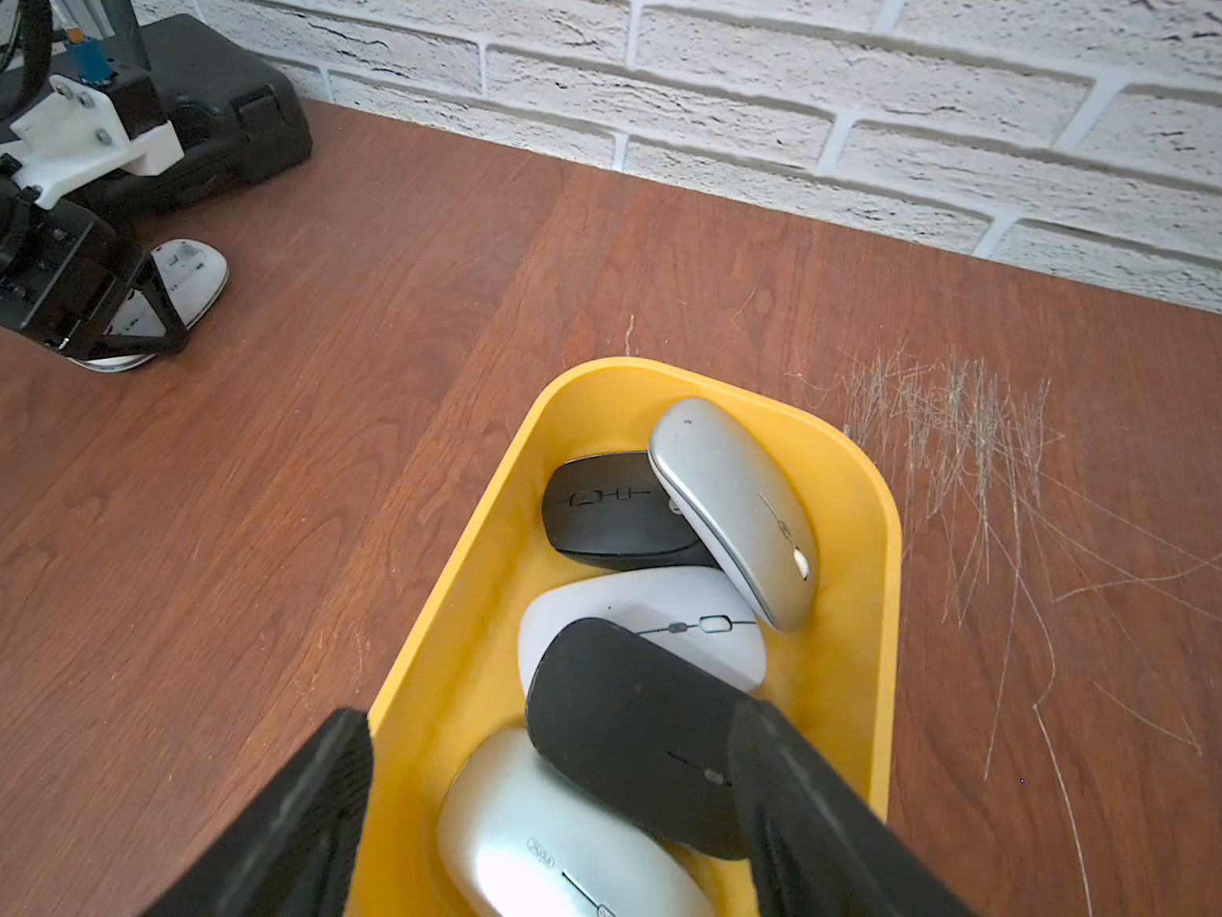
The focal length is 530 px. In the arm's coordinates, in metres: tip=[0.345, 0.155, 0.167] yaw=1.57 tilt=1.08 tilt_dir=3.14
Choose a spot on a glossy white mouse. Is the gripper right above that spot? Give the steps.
Glossy white mouse: at (684, 608)
Going straight down, the gripper lands at: (553, 792)
Gap right in the picture ≈ 0.059 m
Gap up in the picture ≈ 0.066 m
Picture right, in the arm's axes = (cos(yaw), sin(yaw)) = (cos(1.57), sin(1.57)) = (0.001, 1.000)
Picture up, in the arm's axes = (-sin(yaw), cos(yaw)) = (-1.000, 0.001)
Move = gap right × picture right + gap up × picture up = 0.059 × (0.001, 1.000) + 0.066 × (-1.000, 0.001) = (-0.066, 0.059) m
Goal = tip + move = (0.345, 0.155) + (-0.066, 0.059) = (0.279, 0.214) m
Length of the move = √((-0.066)² + 0.059²) = 0.089 m
Lined up (within 0.02 m)? 0.089 ≥ 0.02, so no
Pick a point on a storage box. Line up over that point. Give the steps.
Storage box: at (451, 693)
Going straight down, the gripper lands at: (553, 792)
Gap right in the picture ≈ -0.045 m
Gap up in the picture ≈ 0.035 m
Picture right, in the arm's axes = (cos(yaw), sin(yaw)) = (cos(1.57), sin(1.57)) = (0.001, 1.000)
Picture up, in the arm's axes = (-sin(yaw), cos(yaw)) = (-1.000, 0.001)
Move = gap right × picture right + gap up × picture up = -0.045 × (0.001, 1.000) + 0.035 × (-1.000, 0.001) = (-0.035, -0.045) m
Goal = tip + move = (0.345, 0.155) + (-0.035, -0.045) = (0.310, 0.110) m
Length of the move = √((-0.035)² + (-0.045)²) = 0.057 m
Lined up already (within 0.02 m)? 0.057 ≥ 0.02, so no
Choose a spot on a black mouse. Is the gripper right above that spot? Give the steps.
Black mouse: at (615, 525)
Going straight down, the gripper lands at: (553, 792)
Gap right in the picture ≈ 0.029 m
Gap up in the picture ≈ 0.103 m
Picture right, in the arm's axes = (cos(yaw), sin(yaw)) = (cos(1.57), sin(1.57)) = (0.001, 1.000)
Picture up, in the arm's axes = (-sin(yaw), cos(yaw)) = (-1.000, 0.001)
Move = gap right × picture right + gap up × picture up = 0.029 × (0.001, 1.000) + 0.103 × (-1.000, 0.001) = (-0.103, 0.029) m
Goal = tip + move = (0.345, 0.155) + (-0.103, 0.029) = (0.242, 0.184) m
Length of the move = √((-0.103)² + 0.029²) = 0.107 m
Lined up (within 0.02 m)? 0.107 ≥ 0.02, so no
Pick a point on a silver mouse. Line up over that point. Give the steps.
Silver mouse: at (720, 475)
Going straight down, the gripper lands at: (553, 792)
Gap right in the picture ≈ 0.073 m
Gap up in the picture ≈ 0.109 m
Picture right, in the arm's axes = (cos(yaw), sin(yaw)) = (cos(1.57), sin(1.57)) = (0.001, 1.000)
Picture up, in the arm's axes = (-sin(yaw), cos(yaw)) = (-1.000, 0.001)
Move = gap right × picture right + gap up × picture up = 0.073 × (0.001, 1.000) + 0.109 × (-1.000, 0.001) = (-0.109, 0.073) m
Goal = tip + move = (0.345, 0.155) + (-0.109, 0.073) = (0.236, 0.228) m
Length of the move = √((-0.109)² + 0.073²) = 0.131 m
Lined up already (within 0.02 m)? 0.131 ≥ 0.02, so no
